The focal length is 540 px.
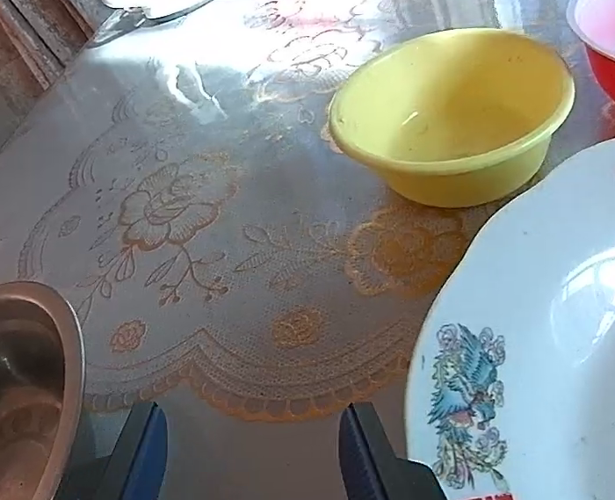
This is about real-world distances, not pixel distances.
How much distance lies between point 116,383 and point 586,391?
0.661ft

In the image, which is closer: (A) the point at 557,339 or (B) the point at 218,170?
(A) the point at 557,339

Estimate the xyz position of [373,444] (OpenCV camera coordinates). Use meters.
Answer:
(0.013, 0.038, 0.100)

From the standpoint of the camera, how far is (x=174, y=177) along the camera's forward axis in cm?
35.3

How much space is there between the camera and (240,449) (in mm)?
195

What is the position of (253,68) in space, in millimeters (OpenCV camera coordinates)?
(-42, -151, 428)

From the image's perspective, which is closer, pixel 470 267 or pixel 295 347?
pixel 470 267

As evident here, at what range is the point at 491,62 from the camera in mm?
260

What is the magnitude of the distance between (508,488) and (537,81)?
19.4cm

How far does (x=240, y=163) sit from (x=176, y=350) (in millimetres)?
137

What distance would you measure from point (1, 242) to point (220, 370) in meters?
0.279

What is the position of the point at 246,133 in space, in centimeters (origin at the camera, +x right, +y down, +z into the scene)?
(-4.0, -7.8, 35.5)

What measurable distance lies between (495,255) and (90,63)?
2.142 feet

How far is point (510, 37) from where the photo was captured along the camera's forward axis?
0.811ft

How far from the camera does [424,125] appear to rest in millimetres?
280

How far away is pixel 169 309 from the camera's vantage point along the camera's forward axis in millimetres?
264

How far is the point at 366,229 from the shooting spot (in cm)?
25.2

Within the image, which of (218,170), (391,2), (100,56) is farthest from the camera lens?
(100,56)

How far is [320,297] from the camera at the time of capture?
23.5cm

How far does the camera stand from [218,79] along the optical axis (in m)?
0.438

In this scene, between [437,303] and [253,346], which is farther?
[253,346]

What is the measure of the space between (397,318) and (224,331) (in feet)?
0.260

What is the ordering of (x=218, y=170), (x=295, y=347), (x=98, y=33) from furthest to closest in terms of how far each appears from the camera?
(x=98, y=33) > (x=218, y=170) > (x=295, y=347)
